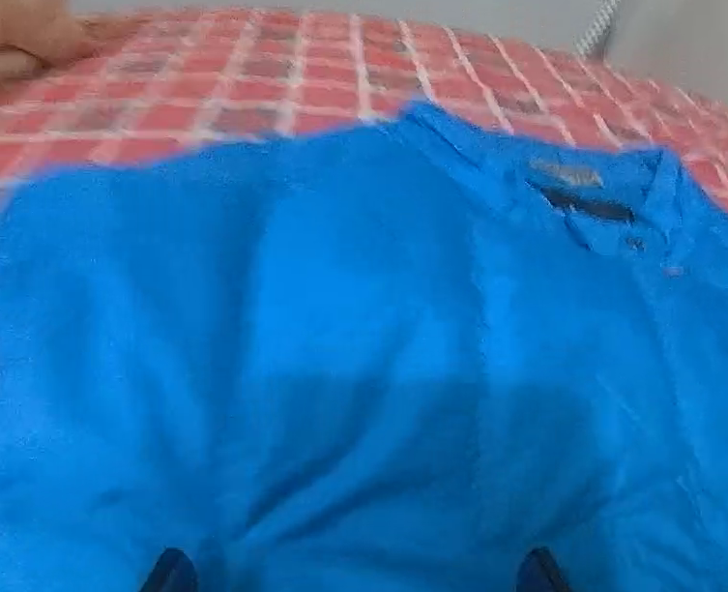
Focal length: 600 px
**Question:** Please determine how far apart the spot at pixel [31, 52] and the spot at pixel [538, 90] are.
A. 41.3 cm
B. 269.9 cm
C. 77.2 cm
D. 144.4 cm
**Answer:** A.

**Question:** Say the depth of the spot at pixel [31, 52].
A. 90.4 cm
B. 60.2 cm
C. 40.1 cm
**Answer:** C.

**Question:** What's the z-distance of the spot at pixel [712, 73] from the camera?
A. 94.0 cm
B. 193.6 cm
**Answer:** A.

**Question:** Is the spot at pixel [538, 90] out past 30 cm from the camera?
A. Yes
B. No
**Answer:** A.

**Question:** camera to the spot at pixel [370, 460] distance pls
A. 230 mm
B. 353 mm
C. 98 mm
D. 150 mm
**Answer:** D.

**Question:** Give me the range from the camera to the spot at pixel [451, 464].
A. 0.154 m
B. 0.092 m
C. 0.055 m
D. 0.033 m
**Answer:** A.

